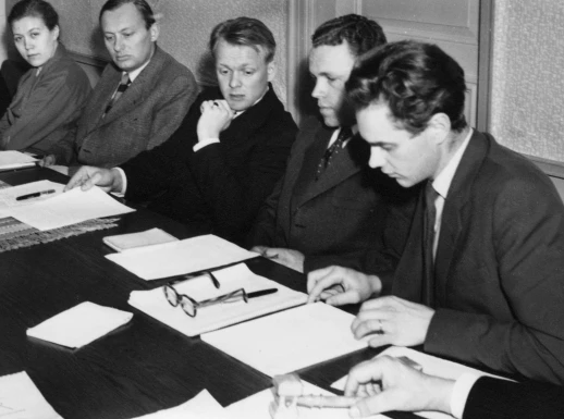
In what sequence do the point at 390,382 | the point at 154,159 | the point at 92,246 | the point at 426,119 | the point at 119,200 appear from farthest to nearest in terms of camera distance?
the point at 154,159, the point at 119,200, the point at 92,246, the point at 426,119, the point at 390,382

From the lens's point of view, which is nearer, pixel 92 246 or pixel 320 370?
pixel 320 370

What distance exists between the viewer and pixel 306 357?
4.90 ft

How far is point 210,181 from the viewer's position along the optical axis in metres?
2.63

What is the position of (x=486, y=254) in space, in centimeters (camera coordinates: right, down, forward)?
(38, 8, 167)

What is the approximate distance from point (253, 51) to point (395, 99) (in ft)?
3.50

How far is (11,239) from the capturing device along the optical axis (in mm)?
2100

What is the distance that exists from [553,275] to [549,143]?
1.12m

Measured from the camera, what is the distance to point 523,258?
1.59m

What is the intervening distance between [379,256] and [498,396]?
883 millimetres

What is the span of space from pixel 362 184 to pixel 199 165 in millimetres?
589

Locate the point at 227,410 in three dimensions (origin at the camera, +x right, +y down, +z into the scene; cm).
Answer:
(-8, 30, 132)

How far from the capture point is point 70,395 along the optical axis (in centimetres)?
138

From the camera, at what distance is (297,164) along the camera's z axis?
2.47 metres

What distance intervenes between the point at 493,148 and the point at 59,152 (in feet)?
7.69

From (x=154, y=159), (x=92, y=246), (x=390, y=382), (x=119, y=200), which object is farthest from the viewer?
(x=154, y=159)

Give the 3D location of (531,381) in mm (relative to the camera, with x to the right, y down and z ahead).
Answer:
(403, 277, 1441)

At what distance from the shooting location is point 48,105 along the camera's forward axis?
11.8 feet

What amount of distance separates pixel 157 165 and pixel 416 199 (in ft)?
3.63

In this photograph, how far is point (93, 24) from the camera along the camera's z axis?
467 cm

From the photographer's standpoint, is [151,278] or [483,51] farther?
[483,51]

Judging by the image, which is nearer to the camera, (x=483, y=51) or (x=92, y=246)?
(x=92, y=246)

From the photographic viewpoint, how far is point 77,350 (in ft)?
5.01
